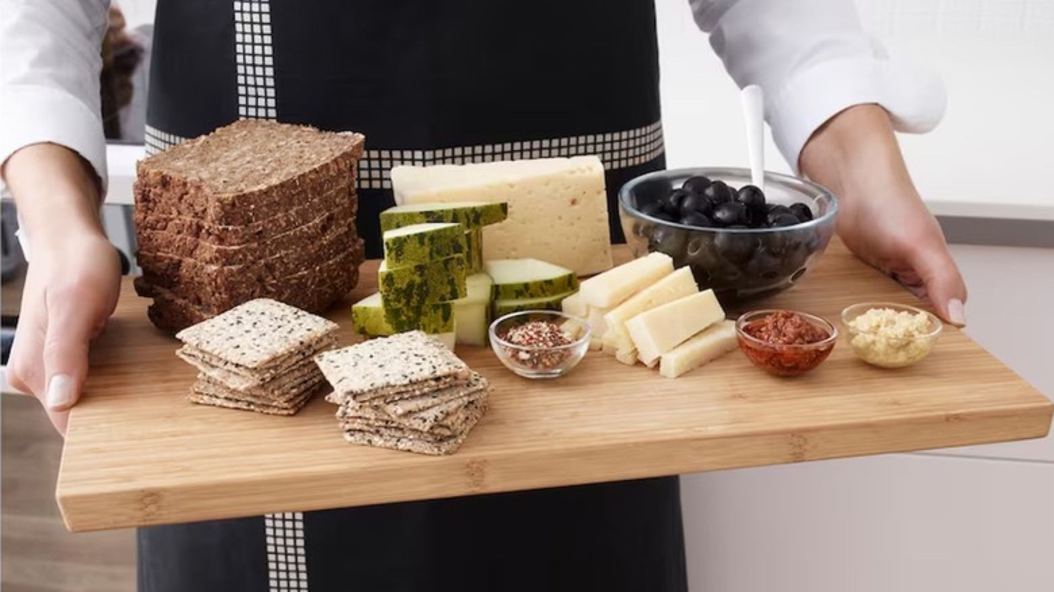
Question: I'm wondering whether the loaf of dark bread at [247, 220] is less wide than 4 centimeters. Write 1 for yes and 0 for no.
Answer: 0

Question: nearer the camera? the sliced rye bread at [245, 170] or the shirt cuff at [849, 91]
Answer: sliced rye bread

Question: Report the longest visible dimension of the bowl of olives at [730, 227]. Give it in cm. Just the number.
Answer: 12.4

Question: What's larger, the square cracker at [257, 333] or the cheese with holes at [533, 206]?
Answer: cheese with holes

